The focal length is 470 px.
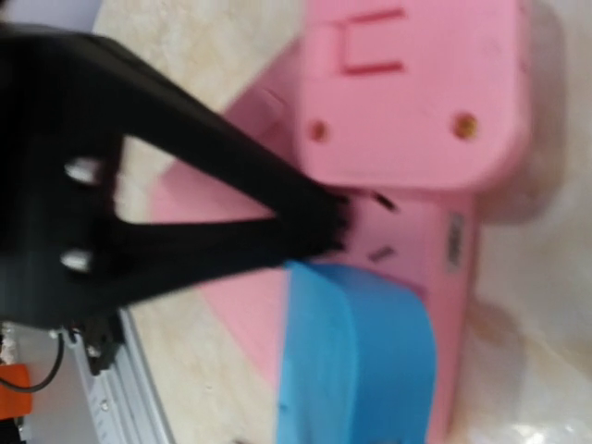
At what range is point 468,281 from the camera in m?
0.134

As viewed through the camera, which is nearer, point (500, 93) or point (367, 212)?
point (500, 93)

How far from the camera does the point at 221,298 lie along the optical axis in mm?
155

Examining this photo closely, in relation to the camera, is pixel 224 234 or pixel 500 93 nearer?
pixel 500 93

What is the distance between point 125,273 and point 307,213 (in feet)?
0.153

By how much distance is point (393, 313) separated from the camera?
10.5cm

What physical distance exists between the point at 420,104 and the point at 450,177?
0.017 metres

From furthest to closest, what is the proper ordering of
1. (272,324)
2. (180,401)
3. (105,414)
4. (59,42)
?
(105,414) → (180,401) → (272,324) → (59,42)

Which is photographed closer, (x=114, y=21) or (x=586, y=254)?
(x=586, y=254)

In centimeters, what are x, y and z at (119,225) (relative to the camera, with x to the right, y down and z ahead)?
(-4.9, 0.1, 13.1)

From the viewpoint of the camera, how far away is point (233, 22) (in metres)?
0.231

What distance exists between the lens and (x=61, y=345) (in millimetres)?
441

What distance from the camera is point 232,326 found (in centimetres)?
15.2

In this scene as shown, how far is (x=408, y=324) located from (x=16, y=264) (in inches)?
3.51

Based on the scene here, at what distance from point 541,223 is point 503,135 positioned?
0.146ft

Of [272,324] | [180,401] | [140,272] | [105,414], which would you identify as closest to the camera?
[140,272]

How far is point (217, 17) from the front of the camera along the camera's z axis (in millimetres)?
243

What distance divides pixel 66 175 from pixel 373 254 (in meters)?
0.076

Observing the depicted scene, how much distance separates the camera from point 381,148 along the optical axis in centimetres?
10.3

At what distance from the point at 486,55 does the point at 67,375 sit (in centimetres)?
48.4

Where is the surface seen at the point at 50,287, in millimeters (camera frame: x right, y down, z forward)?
(-55, 15, 100)

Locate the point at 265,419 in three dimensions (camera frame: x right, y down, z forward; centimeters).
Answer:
(-1.2, 9.1, 20.8)

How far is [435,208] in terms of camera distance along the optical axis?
0.112 metres
